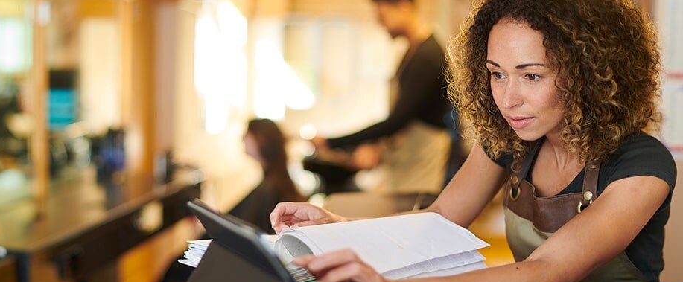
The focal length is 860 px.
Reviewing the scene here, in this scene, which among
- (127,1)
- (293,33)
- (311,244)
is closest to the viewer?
(311,244)

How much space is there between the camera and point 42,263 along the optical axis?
2674 mm

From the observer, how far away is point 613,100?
144cm

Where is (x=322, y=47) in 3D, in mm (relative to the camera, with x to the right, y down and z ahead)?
(-180, -864, 7950)

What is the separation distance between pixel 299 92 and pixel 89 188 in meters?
4.21

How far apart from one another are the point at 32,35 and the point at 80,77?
1.73 ft

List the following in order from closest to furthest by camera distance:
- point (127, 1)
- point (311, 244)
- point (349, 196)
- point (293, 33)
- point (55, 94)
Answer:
point (311, 244), point (349, 196), point (55, 94), point (127, 1), point (293, 33)

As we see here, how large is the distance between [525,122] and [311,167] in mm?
2724

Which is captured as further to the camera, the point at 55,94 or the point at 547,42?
the point at 55,94

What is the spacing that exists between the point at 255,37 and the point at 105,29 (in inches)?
130

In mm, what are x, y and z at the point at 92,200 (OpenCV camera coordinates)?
(-1046, 250, 3595)

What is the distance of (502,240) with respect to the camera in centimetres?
630

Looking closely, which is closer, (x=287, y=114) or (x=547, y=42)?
(x=547, y=42)

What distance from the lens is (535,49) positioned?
138 cm

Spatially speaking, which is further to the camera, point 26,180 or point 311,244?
point 26,180

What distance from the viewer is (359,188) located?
4.90m

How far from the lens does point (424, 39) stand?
353cm

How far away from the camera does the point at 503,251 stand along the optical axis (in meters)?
6.10

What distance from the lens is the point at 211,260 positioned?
1150 mm

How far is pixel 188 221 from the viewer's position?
4.77 meters

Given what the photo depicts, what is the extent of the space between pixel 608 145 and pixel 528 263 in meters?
0.32

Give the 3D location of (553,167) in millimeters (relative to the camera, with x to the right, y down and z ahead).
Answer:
(387, 48, 1560)

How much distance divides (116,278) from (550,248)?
3.33 m
